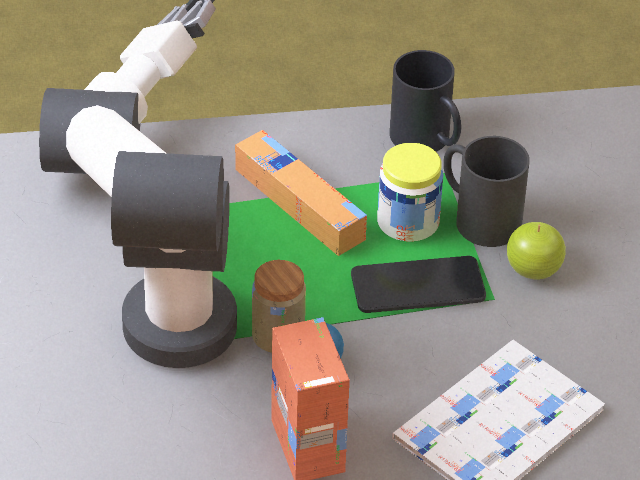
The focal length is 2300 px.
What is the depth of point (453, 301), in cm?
275.8
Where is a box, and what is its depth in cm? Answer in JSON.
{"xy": [309, 399], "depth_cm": 247.0}
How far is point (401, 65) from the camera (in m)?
2.929
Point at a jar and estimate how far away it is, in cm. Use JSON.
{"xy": [276, 299], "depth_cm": 263.3}
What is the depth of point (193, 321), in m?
2.668
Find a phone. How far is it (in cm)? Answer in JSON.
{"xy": [418, 284], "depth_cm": 277.5}
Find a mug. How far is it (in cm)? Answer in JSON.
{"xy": [423, 100], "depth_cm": 288.9}
